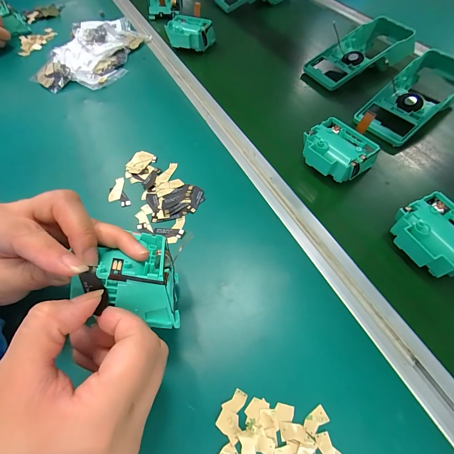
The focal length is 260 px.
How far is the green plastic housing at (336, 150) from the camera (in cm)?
32.4
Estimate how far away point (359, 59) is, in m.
0.420
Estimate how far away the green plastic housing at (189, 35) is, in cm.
50.8
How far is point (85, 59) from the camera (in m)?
0.486
